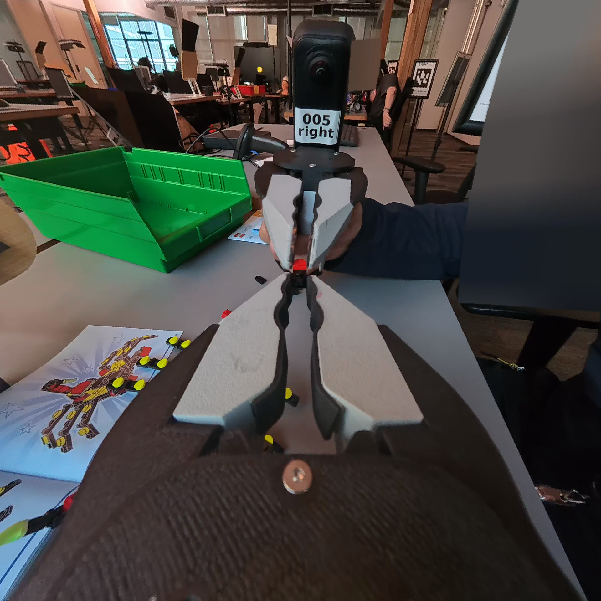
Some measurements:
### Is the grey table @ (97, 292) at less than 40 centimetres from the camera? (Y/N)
Y

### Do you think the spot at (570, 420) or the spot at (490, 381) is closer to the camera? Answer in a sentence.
The spot at (570, 420) is nearer.

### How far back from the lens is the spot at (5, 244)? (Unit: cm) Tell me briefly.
Around 24.4 centimetres.

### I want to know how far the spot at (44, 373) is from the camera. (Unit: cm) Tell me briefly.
Looks like 21.7 centimetres.

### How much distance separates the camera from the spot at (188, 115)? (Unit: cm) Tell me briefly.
Around 298.5 centimetres.

